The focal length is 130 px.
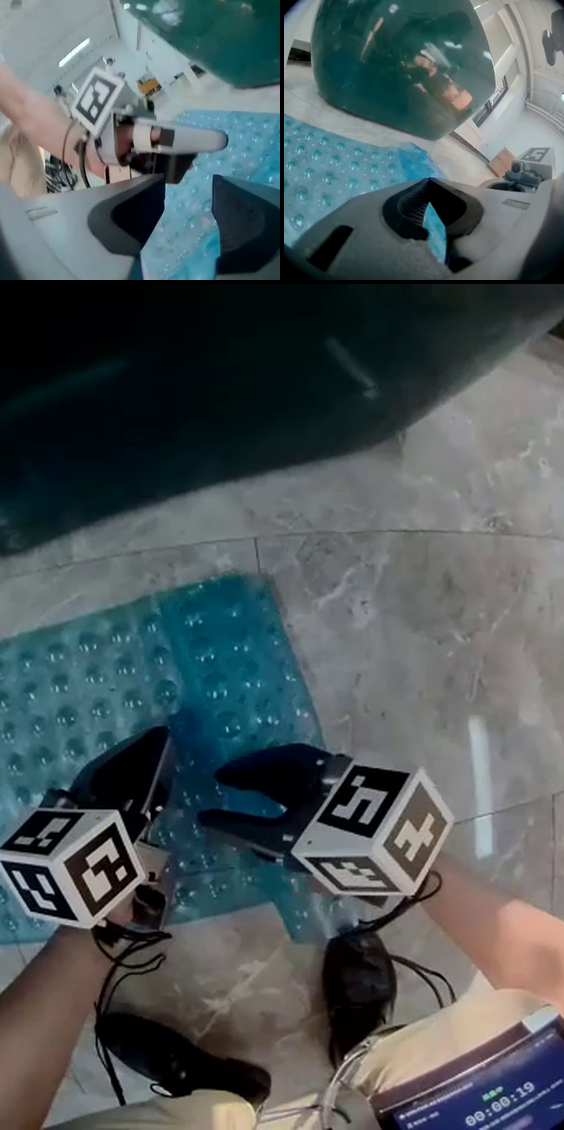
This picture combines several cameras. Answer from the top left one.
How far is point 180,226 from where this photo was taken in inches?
8.24

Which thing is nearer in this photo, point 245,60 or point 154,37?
point 245,60

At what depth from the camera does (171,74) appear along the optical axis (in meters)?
1.24

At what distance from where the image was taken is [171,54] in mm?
921

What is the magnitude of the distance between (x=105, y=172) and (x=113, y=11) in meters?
4.45

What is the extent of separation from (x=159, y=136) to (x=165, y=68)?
4.501 feet

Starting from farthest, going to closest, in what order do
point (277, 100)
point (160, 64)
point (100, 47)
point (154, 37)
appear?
1. point (100, 47)
2. point (160, 64)
3. point (154, 37)
4. point (277, 100)

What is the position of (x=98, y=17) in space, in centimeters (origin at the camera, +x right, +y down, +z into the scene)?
(-155.6, -339.6, 301.9)

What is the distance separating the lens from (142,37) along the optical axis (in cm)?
117.0

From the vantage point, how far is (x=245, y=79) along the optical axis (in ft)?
0.92

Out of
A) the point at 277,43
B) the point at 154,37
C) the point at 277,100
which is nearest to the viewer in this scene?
the point at 277,43

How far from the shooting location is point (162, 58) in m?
1.13

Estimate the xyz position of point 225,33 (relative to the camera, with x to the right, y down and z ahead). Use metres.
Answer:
(0.192, -0.262, 0.204)

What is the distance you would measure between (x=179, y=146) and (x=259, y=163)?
0.16 metres

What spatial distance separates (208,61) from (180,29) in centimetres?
14.4

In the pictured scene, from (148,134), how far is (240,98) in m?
0.37

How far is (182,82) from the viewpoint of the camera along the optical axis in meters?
1.08

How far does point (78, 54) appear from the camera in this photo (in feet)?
14.55

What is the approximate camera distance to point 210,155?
0.28 metres

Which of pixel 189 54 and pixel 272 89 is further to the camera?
pixel 189 54

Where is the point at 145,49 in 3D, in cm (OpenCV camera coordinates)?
(0.6, -104.6, 135.0)

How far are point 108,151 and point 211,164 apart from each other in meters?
0.22

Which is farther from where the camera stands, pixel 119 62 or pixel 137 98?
pixel 119 62
